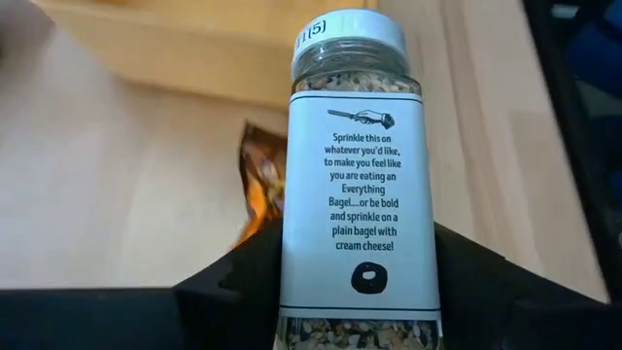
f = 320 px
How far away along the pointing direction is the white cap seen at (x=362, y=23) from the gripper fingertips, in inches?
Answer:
The white cap seen at (x=362, y=23) is 0.8 in ahead.
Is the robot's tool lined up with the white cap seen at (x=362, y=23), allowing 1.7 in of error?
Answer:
No.
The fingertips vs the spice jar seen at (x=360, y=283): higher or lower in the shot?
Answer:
The fingertips are higher in the shot.
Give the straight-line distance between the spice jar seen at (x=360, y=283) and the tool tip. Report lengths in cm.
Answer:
The gap is 2.9 cm.
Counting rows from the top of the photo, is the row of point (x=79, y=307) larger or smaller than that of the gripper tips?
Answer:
The row number is larger for point (x=79, y=307).
